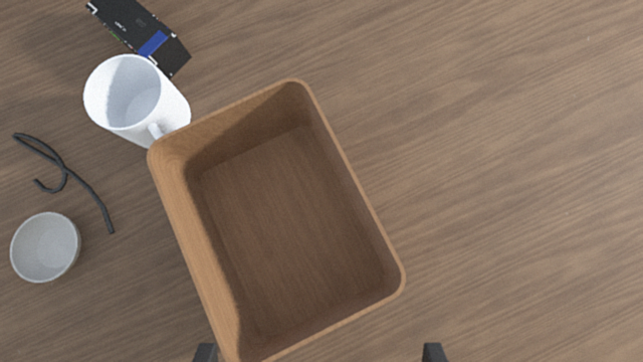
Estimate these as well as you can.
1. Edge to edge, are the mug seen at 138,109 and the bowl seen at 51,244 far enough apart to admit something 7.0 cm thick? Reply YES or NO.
YES.
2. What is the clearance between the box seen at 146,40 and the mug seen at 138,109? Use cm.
0.7
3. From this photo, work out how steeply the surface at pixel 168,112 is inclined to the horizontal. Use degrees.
89
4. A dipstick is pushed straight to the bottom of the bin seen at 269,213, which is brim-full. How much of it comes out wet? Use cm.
12.5
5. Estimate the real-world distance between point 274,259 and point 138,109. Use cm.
27.5
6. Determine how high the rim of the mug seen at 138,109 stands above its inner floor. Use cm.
7.6
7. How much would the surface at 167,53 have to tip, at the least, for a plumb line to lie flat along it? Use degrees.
0
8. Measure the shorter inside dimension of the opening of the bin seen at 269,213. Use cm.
16.4
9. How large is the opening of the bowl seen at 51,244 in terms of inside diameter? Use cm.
7.9
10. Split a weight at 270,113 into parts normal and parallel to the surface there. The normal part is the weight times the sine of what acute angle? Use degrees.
0
